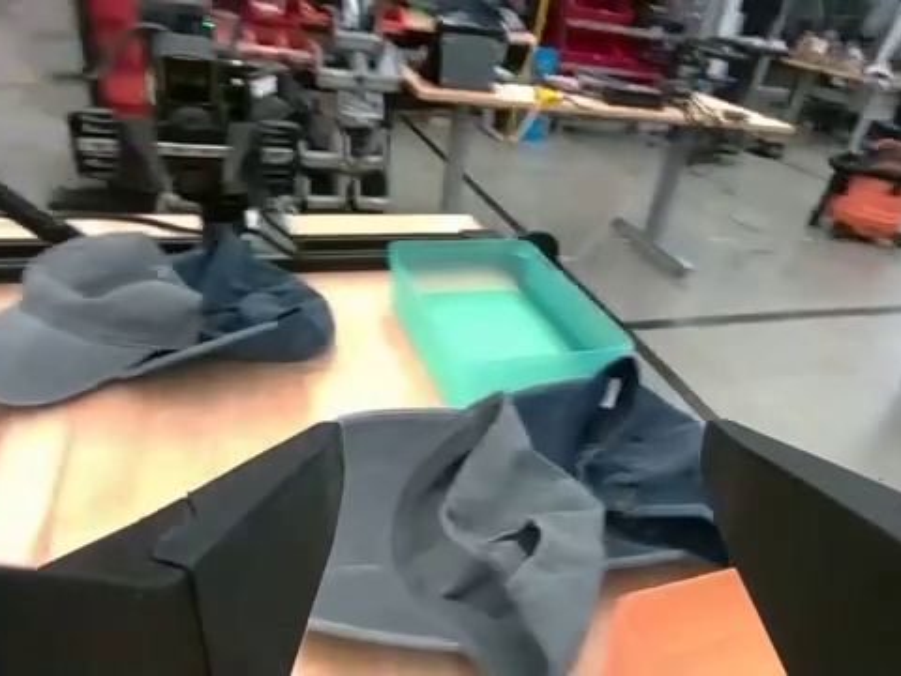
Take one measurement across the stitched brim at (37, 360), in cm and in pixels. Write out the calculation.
Real size ≈ 6.9 cm
Edges: (25, 404), (48, 325)
Size in the image = √((48 − 25)² + (404 − 325)²) = 82 px
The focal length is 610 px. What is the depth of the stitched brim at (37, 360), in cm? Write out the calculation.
Distance = focal length × real size ÷ size in the image = 610 × 6.9 ÷ 82 = 51.3 cm
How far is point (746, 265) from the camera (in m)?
3.265
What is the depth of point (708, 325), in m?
2.624
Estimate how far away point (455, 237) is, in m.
0.874
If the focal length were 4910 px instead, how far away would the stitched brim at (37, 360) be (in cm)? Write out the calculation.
Distance = focal length × real size ÷ size in the image = 4910 × 6.9 ÷ 82 = 413.2 cm
